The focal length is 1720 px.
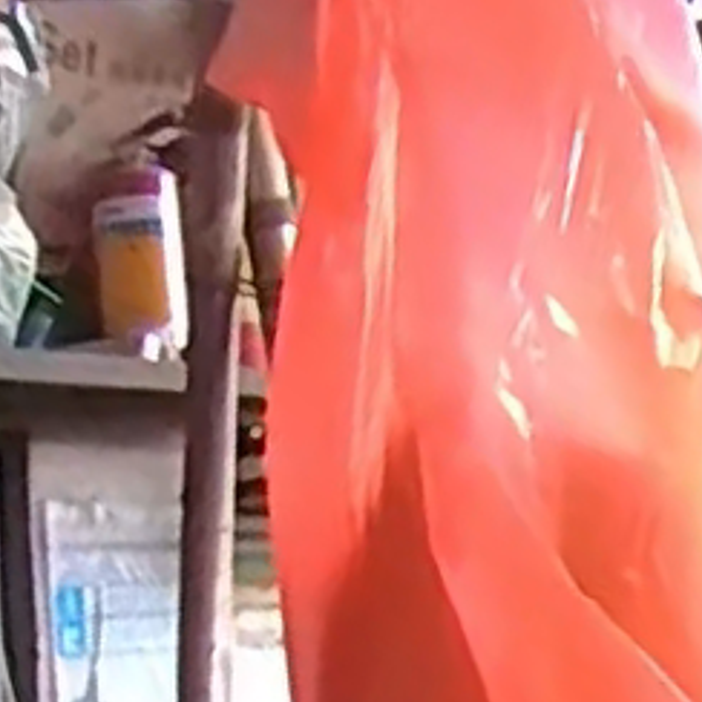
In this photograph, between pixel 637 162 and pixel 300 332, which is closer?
pixel 637 162

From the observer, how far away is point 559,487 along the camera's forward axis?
1.002 ft

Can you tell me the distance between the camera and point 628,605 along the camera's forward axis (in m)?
0.305

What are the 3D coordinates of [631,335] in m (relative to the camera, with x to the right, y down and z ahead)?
(0.051, -0.003, 0.311)

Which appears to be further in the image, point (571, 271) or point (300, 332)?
point (300, 332)

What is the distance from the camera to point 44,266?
227.5cm

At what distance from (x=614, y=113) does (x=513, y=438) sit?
67mm

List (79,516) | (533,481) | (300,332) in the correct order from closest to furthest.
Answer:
1. (533,481)
2. (300,332)
3. (79,516)

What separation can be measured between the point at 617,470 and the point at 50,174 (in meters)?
2.177

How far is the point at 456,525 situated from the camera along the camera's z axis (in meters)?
0.301

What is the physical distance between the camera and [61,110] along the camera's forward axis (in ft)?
7.831

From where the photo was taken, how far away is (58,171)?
2.491 meters

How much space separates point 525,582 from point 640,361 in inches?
1.82

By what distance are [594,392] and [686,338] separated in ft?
0.070

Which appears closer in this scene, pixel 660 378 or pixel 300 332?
pixel 660 378

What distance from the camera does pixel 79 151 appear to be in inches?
98.17

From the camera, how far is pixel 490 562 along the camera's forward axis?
30.0 cm

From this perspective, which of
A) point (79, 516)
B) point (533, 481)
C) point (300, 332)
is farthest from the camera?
point (79, 516)

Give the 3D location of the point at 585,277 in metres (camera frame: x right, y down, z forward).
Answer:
(0.043, -0.013, 0.311)

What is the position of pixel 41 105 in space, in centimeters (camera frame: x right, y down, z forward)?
(-40.6, -32.4, 228.8)

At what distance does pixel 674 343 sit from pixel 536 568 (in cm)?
4.9

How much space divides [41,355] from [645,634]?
198.9 cm

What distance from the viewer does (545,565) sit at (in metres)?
0.303
